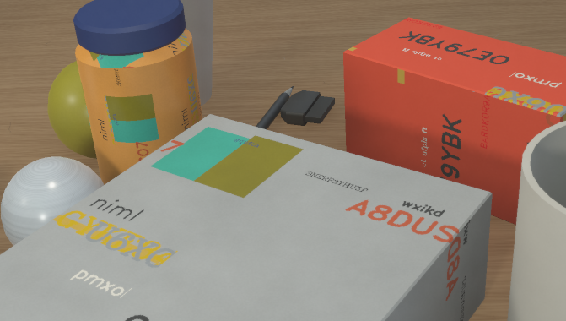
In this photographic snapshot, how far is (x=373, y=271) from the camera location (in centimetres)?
33.5

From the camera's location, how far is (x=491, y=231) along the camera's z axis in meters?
0.455

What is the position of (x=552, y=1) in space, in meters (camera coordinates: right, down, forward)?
(0.226, -0.134, 0.727)

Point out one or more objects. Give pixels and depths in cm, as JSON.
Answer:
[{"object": "jar", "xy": [136, 75], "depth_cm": 43.5}, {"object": "plug", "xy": [306, 108], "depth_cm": 56.8}, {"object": "box", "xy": [462, 103], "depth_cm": 44.8}]

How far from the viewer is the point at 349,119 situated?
1.682ft

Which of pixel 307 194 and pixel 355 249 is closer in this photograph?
pixel 355 249

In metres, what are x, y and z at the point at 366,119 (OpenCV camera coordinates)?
(0.049, -0.024, 0.503)

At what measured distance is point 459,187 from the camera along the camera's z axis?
0.382 meters

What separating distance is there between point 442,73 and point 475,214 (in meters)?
0.116

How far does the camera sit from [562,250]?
0.303 metres

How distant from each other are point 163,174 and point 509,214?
0.186 m

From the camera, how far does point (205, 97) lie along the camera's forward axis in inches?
23.81

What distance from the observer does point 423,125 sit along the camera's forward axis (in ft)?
1.553

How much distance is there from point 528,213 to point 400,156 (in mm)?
182

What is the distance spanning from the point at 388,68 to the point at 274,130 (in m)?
0.116

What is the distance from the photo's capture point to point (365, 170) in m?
0.399
